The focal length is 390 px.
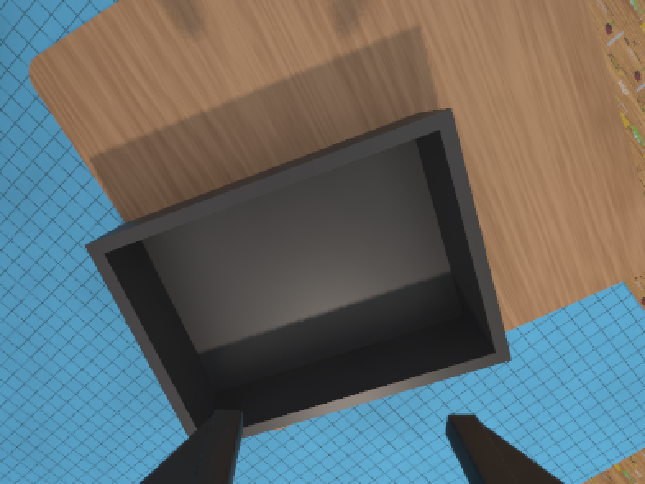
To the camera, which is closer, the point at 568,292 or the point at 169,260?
the point at 169,260

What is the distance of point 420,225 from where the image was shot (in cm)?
25.0

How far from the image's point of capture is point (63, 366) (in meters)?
0.266

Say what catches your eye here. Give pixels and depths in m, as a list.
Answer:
- tray [312, 281]: 0.256 m

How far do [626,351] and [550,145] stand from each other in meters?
0.161

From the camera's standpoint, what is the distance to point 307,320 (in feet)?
0.865

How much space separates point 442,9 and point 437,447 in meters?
0.297

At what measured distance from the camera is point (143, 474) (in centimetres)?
29.7

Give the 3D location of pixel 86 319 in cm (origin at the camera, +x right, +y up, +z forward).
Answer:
(-16.5, -5.4, 25.7)

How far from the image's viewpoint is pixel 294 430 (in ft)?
0.963

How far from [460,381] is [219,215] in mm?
207

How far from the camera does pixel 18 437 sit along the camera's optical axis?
0.281m

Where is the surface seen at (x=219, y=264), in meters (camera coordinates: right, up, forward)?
(-0.068, -0.015, 0.248)

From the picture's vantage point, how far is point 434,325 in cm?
27.0

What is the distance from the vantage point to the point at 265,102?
0.226 m

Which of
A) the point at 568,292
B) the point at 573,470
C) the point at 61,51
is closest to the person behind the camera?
the point at 61,51

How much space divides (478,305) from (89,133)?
249mm
